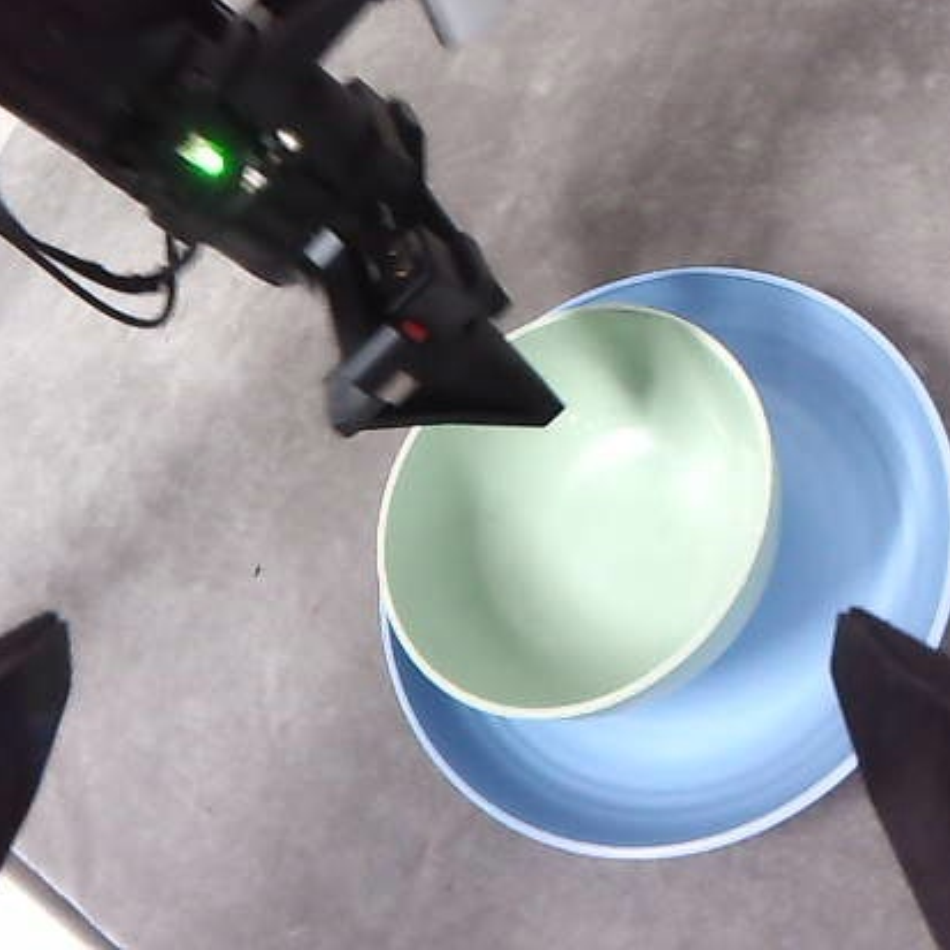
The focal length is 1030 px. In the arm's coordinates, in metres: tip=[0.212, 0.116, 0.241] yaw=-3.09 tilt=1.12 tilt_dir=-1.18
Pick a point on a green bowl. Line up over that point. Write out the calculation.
Green bowl: pixel (573, 564)
Where the gripper would land: (930, 934)
Gap right in the picture: about -0.085 m
Gap up in the picture: about 0.122 m
Picture right, in the arm's axes = (cos(yaw), sin(yaw)) = (cos(-3.09), sin(-3.09)) = (-0.999, -0.052)
Picture up, in the arm's axes = (-sin(yaw), cos(yaw)) = (0.052, -0.999)
Move = gap right * picture right + gap up * picture up = -0.085 * (-0.999, -0.052) + 0.122 * (0.052, -0.999) = (0.091, -0.117) m
New position = tip + move = (0.212, 0.116) + (0.091, -0.117) = (0.303, -0.001) m
Length of the move = sqrt(0.091^2 + (-0.117)^2) = 0.148 m
Already lined up (within 0.02 m)? 0.148 >= 0.02, so no
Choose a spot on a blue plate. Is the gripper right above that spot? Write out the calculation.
Blue plate: pixel (686, 771)
Where the gripper would land: (930, 934)
Gap right in the picture: about -0.057 m
Gap up in the picture: about 0.047 m
Picture right, in the arm's axes = (cos(yaw), sin(yaw)) = (cos(-3.09), sin(-3.09)) = (-0.999, -0.052)
Picture up, in the arm's axes = (-sin(yaw), cos(yaw)) = (0.052, -0.999)
Move = gap right * picture right + gap up * picture up = -0.057 * (-0.999, -0.052) + 0.047 * (0.052, -0.999) = (0.059, -0.044) m
New position = tip + move = (0.212, 0.116) + (0.059, -0.044) = (0.271, 0.072) m
Length of the move = sqrt(0.059^2 + (-0.044)^2) = 0.074 m
Lined up (within 0.02 m)? 0.074 >= 0.02, so no
